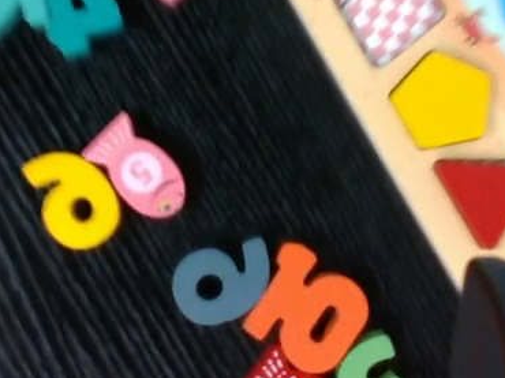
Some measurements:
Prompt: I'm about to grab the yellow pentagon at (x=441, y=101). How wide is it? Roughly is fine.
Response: 0.04 m, roughly.

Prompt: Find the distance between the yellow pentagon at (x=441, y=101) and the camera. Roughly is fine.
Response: The camera is 0.32 m from the yellow pentagon at (x=441, y=101).

